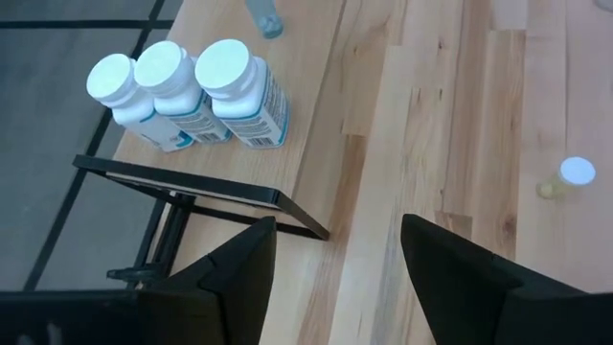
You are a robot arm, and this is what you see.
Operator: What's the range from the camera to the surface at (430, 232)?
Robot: 8.8 cm
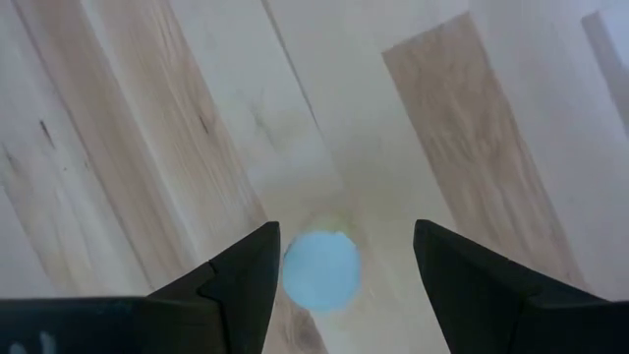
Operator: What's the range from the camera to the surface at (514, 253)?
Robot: 15.9 cm
